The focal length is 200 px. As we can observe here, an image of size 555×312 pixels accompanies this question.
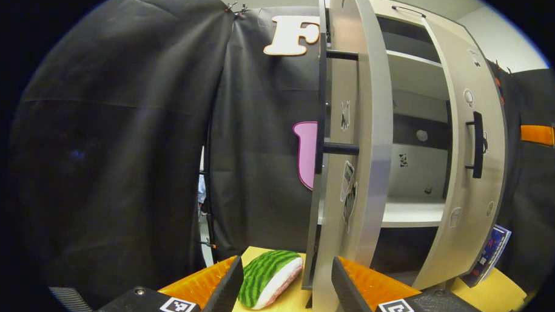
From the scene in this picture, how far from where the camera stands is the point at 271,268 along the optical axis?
405 mm

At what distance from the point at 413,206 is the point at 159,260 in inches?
31.16

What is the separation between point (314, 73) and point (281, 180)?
0.465 metres

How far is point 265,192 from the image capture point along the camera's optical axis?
71.2 cm

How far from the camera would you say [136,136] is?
383mm

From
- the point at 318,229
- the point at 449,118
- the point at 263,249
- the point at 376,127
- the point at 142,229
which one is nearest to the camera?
the point at 376,127

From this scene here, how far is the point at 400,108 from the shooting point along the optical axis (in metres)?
0.554

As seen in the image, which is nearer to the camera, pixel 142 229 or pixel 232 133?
pixel 142 229

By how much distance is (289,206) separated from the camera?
0.697 metres

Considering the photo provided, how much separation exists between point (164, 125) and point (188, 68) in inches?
8.62

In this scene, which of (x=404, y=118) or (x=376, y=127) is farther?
(x=404, y=118)

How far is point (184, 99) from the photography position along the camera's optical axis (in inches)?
20.48

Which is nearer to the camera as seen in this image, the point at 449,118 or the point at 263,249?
the point at 449,118

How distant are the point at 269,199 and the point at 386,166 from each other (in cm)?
63.8

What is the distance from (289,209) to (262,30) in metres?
0.856

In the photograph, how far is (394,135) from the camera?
563mm

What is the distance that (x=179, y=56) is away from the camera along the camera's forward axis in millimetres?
453

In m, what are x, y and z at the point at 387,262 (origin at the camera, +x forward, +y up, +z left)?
(0.405, -0.336, -0.311)

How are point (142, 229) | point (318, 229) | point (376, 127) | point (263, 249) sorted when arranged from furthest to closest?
point (263, 249) → point (142, 229) → point (318, 229) → point (376, 127)

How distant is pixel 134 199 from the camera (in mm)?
381

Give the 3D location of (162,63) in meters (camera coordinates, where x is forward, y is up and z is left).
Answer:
(0.407, 0.297, 0.318)

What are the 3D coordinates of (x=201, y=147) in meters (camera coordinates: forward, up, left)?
(0.638, 0.037, 0.263)

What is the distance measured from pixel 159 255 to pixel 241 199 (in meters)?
0.393
